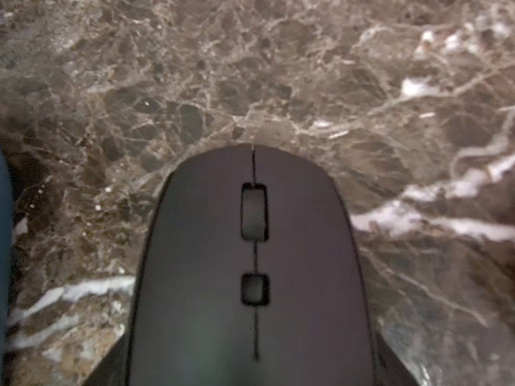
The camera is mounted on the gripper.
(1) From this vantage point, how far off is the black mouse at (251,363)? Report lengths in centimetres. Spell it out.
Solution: Seven centimetres.
